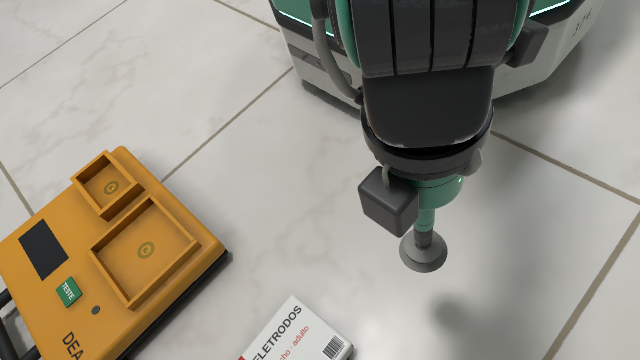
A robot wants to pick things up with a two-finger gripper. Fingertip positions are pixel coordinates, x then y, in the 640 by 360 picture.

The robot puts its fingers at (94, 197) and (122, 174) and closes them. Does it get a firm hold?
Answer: No

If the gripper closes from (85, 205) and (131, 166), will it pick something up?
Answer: Yes

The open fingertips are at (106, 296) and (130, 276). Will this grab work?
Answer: Yes

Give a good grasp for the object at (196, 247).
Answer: [[99, 283], [120, 267]]

